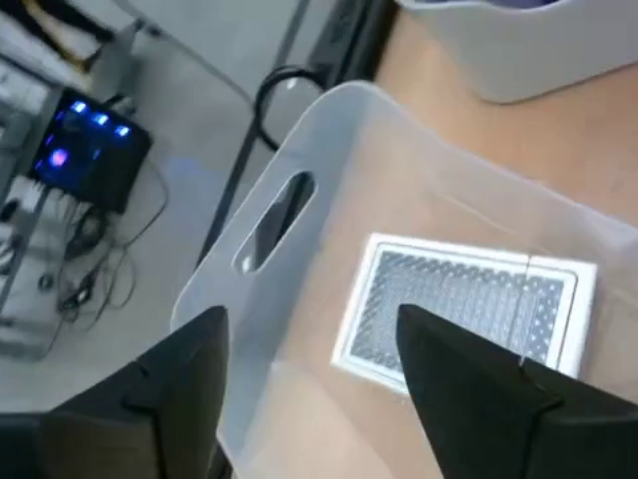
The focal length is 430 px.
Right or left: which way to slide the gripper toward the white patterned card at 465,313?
right
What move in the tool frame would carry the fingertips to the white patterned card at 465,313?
right: 7.3 cm; down: 3.5 cm; forward: 6.5 cm
